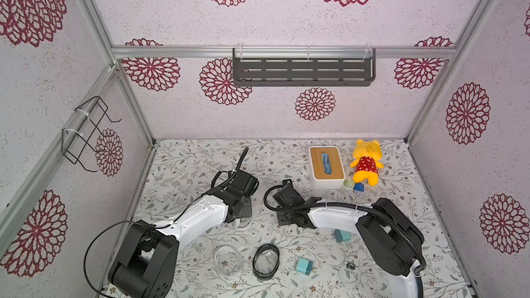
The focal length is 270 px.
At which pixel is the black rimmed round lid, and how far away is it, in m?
(266, 259), 0.893 m
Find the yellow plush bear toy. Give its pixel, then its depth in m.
(366, 164), 1.064 m
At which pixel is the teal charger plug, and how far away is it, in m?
(304, 265), 0.861 m
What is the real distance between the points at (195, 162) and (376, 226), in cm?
82.6
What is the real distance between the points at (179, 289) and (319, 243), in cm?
46.8
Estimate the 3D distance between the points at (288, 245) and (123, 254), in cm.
56.6
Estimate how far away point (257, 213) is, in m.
1.00
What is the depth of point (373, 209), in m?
0.57
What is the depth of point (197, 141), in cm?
124.1
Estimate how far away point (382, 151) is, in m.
1.20
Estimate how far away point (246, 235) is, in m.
0.95
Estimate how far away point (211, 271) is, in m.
0.86
